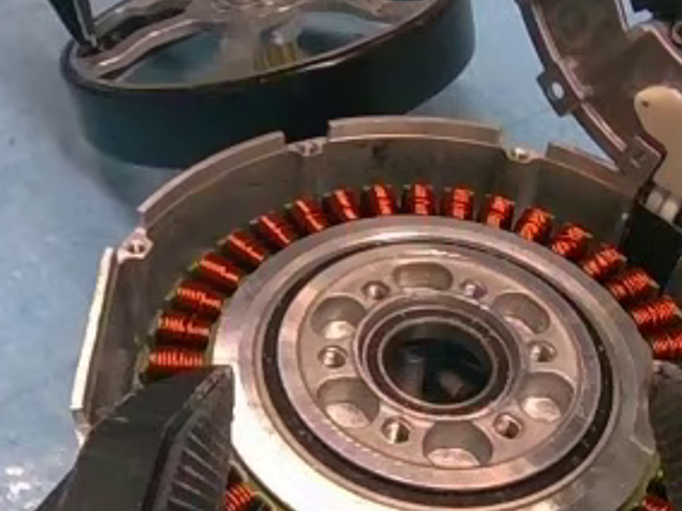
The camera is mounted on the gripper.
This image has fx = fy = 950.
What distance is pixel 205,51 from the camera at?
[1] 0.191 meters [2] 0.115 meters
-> [1] 0.191 meters
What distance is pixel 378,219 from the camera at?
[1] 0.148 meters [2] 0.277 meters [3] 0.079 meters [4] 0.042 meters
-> [1] 0.148 meters
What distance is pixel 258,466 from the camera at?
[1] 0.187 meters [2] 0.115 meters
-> [2] 0.115 meters
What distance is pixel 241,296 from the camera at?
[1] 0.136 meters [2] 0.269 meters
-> [1] 0.136 meters
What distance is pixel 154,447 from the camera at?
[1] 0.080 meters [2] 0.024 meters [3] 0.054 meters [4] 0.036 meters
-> [1] 0.080 meters
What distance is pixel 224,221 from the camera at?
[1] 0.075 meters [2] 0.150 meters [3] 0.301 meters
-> [2] 0.150 meters
